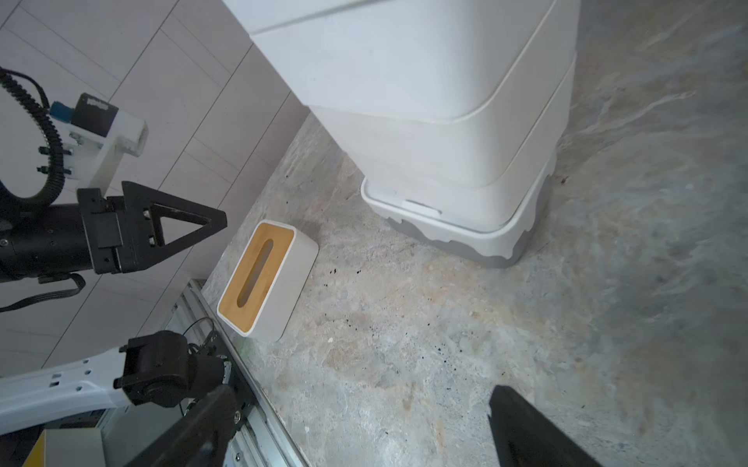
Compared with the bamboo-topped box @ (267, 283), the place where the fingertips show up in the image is lower.
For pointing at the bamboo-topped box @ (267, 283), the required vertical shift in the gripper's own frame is down.
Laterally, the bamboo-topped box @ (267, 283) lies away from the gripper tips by 6.2 inches to the left.
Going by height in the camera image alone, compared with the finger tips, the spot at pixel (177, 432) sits lower.
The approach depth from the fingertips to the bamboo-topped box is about 11.5 inches.
